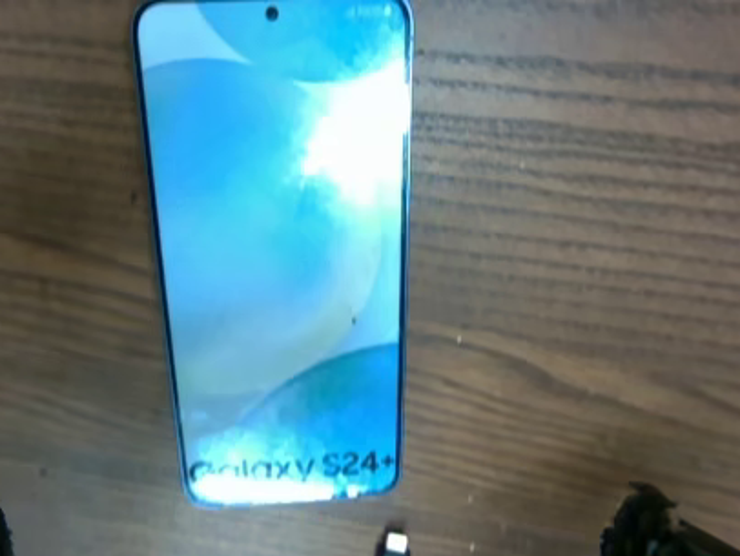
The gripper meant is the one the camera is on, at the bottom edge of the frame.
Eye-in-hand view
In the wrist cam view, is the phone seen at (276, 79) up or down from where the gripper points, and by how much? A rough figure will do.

6 centimetres up

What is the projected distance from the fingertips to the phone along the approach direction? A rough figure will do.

10 centimetres

